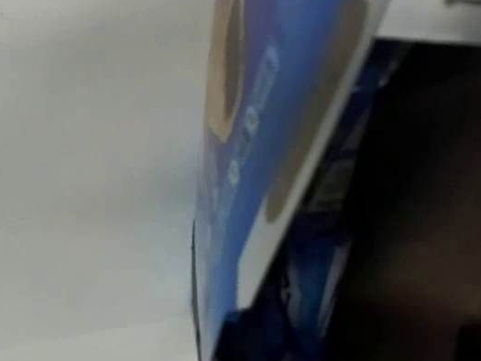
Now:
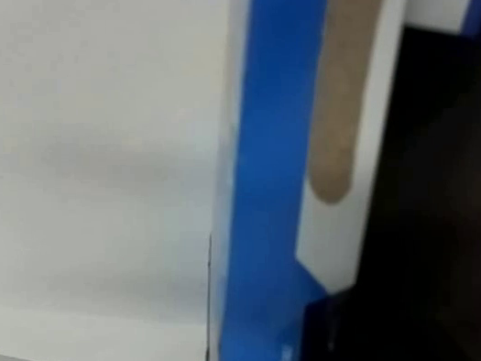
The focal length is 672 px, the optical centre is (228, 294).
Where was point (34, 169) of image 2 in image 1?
[74, 227]
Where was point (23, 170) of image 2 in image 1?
[64, 232]
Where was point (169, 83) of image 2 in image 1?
[172, 119]
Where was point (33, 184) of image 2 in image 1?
[76, 241]
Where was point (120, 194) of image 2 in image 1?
[155, 226]
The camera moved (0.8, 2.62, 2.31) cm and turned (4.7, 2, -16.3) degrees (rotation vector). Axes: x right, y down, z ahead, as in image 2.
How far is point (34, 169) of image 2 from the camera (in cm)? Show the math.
In image 1: (74, 227)
Lens distortion: small
With the camera's turn undone = (74, 227) rotated by (-4.7, -2, 16.3) degrees = (68, 237)
Shift in y = 237 − 169 = 68 px
Pixels from centre = 237 − 294 = -57 px
Depth = (focal length × move down − pixels from centre × move ahead) ÷ shift = (672 × 2.62 − (-57) × 2.31) ÷ 68 = (1760.64 − (-131.67)) ÷ 68 = 1892.31 ÷ 68 = 27.8 cm
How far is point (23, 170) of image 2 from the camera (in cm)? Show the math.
In image 1: (64, 232)
Lens distortion: small
With the camera's turn undone = (64, 232) rotated by (-4.7, -2, 16.3) degrees = (57, 239)
Shift in y = 239 − 170 = 69 px
Pixels from centre = 239 − 294 = -55 px
Depth = (focal length × move down − pixels from centre × move ahead) ÷ shift = (672 × 2.62 − (-55) × 2.31) ÷ 69 = (1760.64 − (-127.05)) ÷ 69 = 1887.69 ÷ 69 = 27.4 cm
